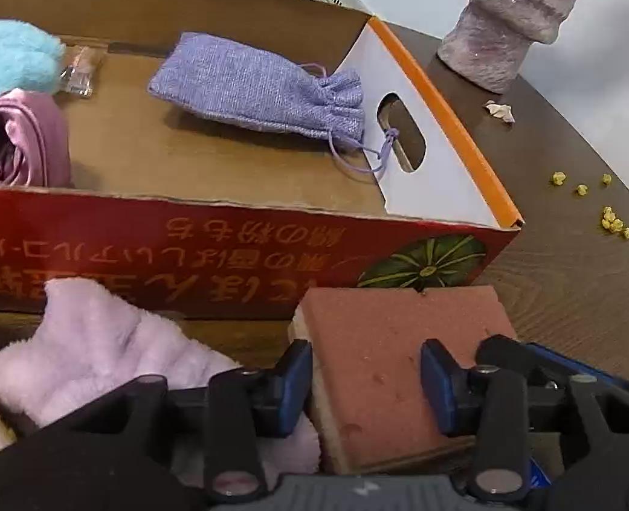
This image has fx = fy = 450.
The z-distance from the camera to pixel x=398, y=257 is 17 centimeters.
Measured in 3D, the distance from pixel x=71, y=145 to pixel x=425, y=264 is 19 centimeters.
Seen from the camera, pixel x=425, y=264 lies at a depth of 18 centimeters.
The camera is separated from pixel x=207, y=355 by 13 centimeters.
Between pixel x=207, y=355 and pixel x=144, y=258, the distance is 4 centimeters.
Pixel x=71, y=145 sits 21 centimeters from the camera.
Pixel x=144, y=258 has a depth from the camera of 14 centimeters.
